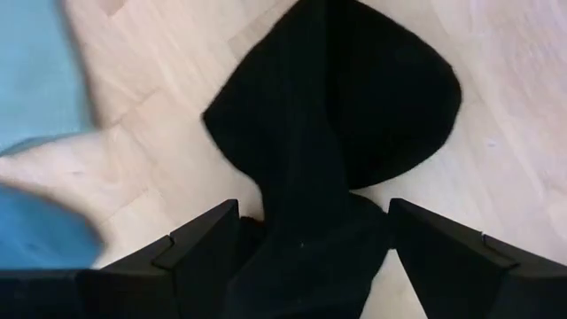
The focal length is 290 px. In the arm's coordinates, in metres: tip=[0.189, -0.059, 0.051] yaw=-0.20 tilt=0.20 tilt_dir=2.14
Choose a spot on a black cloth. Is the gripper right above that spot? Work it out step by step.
Black cloth: pixel (341, 133)
Where the gripper would land: (316, 176)
Error right in the picture ~ 0.013 m
Error up in the picture ~ 0.023 m
Picture right, in the arm's axes = (cos(yaw), sin(yaw)) = (cos(-0.20), sin(-0.20)) = (0.980, -0.199)
Picture up, in the arm's axes = (-sin(yaw), cos(yaw)) = (0.199, 0.980)
Move = error right * picture right + error up * picture up = 0.013 * (0.980, -0.199) + 0.023 * (0.199, 0.980) = (0.017, 0.020) m
Goal = tip + move = (0.189, -0.059) + (0.017, 0.020) = (0.206, -0.039) m
Length of the move = sqrt(0.017**2 + 0.020**2) = 0.026 m
Lined up (within 0.02 m)? 0.026 >= 0.02, so no
